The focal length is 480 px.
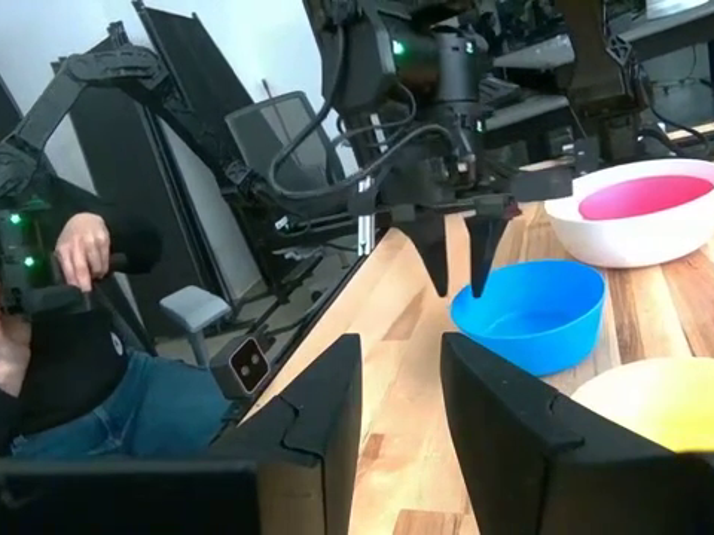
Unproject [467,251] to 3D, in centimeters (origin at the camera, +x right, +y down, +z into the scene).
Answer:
(14.7, -2.1, 63.9)

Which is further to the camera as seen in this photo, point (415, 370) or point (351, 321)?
point (351, 321)

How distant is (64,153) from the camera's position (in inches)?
89.61

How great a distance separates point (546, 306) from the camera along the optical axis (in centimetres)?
42.0

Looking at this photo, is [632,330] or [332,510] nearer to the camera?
[332,510]

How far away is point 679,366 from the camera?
0.855ft

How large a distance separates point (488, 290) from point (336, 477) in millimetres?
389

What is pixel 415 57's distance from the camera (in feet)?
1.098

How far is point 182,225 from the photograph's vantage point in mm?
2229

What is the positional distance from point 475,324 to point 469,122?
0.569 ft

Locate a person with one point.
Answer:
[12,327]

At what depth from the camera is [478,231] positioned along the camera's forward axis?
0.390m

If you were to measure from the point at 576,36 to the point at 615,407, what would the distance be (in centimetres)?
49.9

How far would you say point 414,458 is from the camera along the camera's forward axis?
12.64 inches

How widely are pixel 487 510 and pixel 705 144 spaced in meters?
0.775

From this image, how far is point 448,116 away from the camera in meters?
0.353

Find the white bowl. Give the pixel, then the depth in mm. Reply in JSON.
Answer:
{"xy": [621, 240], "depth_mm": 436}

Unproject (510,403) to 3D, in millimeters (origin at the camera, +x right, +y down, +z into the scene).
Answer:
(23, 20, 70)

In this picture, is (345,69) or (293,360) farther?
(293,360)
